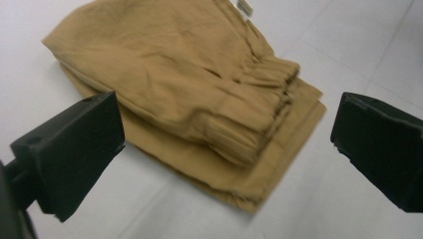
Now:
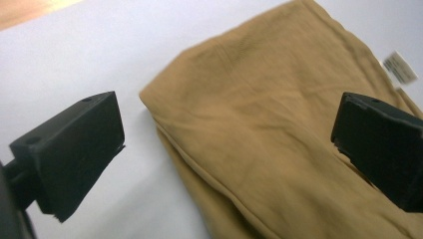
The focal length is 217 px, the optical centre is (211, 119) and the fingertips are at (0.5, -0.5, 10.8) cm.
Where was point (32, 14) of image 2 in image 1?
out of view
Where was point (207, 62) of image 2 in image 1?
[96, 14]
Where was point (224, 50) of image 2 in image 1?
[111, 5]
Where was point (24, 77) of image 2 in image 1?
out of view
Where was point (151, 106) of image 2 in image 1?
[50, 45]
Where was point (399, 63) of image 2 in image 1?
[242, 2]
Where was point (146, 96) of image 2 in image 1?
[46, 39]
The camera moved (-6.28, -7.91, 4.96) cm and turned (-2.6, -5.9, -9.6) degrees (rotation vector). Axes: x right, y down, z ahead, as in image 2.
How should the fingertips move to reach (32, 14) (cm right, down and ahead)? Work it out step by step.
Same point in image 1: out of view, so can't triangulate
Estimated depth ≈ 22.3 cm
Right of the camera ≈ -18.6 cm
Down from the camera ≈ -10.9 cm
Offset = (right, down, depth) - fingertips = (-18.6, -10.9, 22.3) - (0.5, -0.5, 10.8) = (-19.1, -10.4, 11.5) cm
Between the fingers? no
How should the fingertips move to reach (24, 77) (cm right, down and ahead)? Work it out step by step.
Same point in image 1: out of view, so can't triangulate
Estimated depth ≈ 16.8 cm
Right of the camera = (x - centre x) * depth / focal length = (24 - 211) * 16.8 / 217 = -14.5 cm
Down from the camera = (y - centre y) * depth / focal length = (77 - 119) * 16.8 / 217 = -3.3 cm
Offset = (right, down, depth) - fingertips = (-14.5, -3.3, 16.8) - (0.5, -0.5, 10.8) = (-15.0, -2.8, 6.0) cm
Between the fingers? no
